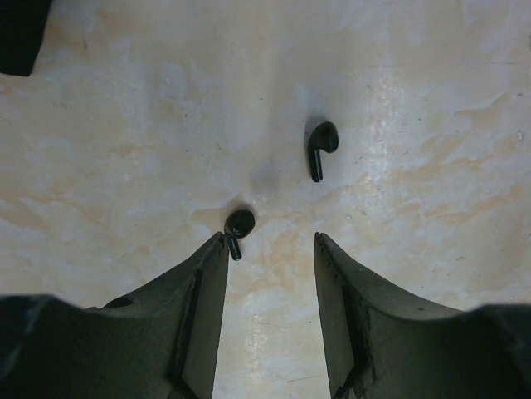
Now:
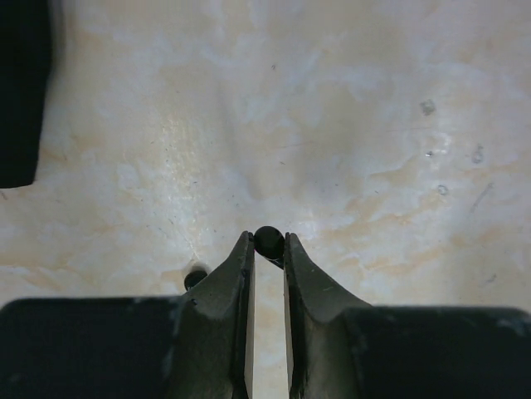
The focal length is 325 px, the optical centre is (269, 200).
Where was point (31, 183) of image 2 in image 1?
[28, 75]
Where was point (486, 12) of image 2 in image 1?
out of view
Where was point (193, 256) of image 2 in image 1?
[239, 192]
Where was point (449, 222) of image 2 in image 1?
[515, 170]
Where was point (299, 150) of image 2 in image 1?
[391, 74]
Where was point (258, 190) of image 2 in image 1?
[334, 117]
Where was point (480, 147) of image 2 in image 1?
out of view
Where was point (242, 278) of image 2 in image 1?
on the gripper
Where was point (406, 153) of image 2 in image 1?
[497, 91]
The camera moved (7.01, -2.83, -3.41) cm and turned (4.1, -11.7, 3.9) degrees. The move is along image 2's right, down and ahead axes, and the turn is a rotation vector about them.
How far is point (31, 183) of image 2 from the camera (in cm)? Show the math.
In image 1: (28, 75)
Lens distortion: small
Without the rotation = (28, 75) rotated by (-4.1, 11.7, -3.9) degrees = (116, 126)
Shift in x = 116 - 31 = 85 px
Pixels from centre = 116 - 269 = -153 px
Depth = (focal length * move right - pixels from centre * move ahead) / shift = (325 * 7.01 - (-153) * (-3.41)) / 85 = (2278.25 - 521.73) / 85 = 1756.52 / 85 = 20.7 cm
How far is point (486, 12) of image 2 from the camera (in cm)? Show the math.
In image 1: out of view, so can't triangulate
Depth by eye: about 15.0 cm
